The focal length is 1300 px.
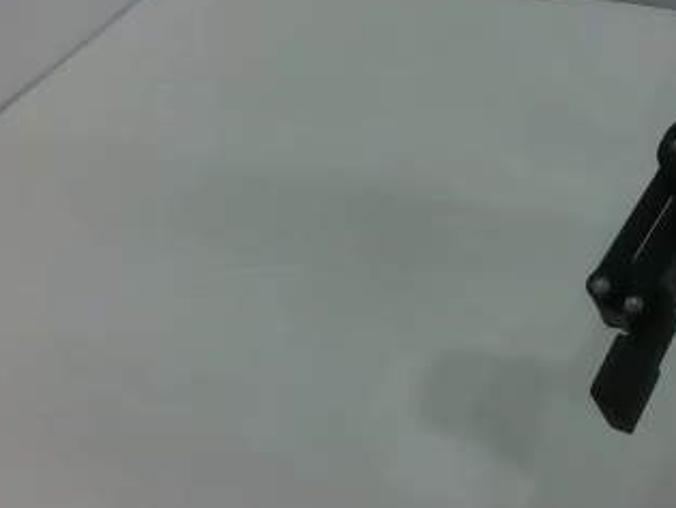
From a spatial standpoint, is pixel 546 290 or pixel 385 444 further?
pixel 546 290

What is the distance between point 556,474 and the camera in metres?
0.456

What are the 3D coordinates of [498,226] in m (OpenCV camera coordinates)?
(0.074, -0.013, 0.596)

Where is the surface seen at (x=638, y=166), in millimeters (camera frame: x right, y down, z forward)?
(150, -44, 648)

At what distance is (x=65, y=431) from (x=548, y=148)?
30.1 centimetres

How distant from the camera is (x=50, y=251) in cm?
56.7

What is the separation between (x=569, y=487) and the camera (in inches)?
17.76

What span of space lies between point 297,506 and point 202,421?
0.184ft

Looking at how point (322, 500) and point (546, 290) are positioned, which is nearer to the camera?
point (322, 500)

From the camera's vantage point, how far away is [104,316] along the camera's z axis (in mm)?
528

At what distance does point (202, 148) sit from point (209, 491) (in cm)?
24.3

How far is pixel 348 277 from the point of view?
556 mm

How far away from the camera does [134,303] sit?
1.761 feet

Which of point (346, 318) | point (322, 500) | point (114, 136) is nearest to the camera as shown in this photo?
point (322, 500)

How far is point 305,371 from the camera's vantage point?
0.501 m

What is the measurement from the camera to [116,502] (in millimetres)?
440

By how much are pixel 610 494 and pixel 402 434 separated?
0.254 feet

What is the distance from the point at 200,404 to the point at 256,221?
0.130 metres

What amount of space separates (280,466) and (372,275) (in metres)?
0.125

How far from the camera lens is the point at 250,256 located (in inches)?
22.37

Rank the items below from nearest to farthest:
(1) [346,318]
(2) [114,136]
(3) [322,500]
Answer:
(3) [322,500], (1) [346,318], (2) [114,136]

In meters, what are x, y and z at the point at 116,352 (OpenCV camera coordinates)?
(-0.085, 0.038, 0.509)
